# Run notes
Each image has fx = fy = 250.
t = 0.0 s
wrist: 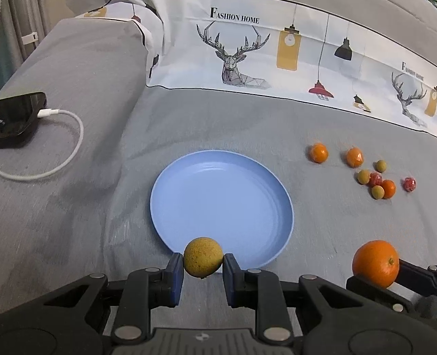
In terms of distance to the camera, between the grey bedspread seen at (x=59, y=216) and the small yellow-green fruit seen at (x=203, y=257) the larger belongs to the grey bedspread.
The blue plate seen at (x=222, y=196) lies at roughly 373 mm from the camera.
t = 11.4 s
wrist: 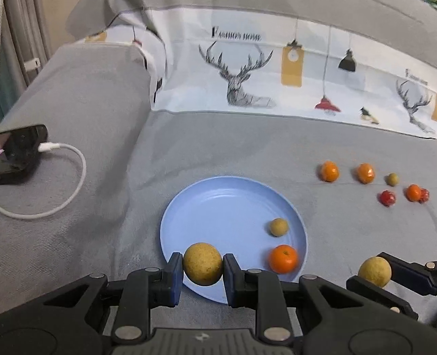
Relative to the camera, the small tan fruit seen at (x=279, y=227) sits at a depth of 344 mm.
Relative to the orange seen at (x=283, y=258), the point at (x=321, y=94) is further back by 351 mm.
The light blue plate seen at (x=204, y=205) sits 371 mm from the camera.
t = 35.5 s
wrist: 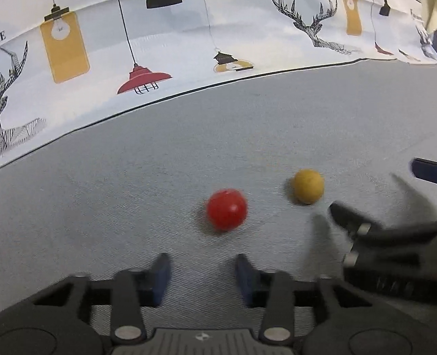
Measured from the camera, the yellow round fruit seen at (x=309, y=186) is 196 mm away.
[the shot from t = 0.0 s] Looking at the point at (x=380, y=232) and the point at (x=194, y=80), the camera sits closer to the point at (x=380, y=232).
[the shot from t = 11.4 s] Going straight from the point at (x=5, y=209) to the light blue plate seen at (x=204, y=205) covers 268 mm.
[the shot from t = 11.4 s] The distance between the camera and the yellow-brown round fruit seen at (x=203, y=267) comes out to 126 mm.
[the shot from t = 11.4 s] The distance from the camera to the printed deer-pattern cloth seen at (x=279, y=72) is 631 mm.
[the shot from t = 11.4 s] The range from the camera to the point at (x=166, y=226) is 326 mm.
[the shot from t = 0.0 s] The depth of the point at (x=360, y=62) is 621 mm.
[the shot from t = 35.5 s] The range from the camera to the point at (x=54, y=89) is 311 mm.
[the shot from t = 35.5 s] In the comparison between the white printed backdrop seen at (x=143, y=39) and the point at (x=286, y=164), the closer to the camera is the point at (x=286, y=164).
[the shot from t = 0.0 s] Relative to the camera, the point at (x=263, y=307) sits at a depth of 72 mm.
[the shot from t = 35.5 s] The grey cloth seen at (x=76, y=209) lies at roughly 200 mm from the camera.
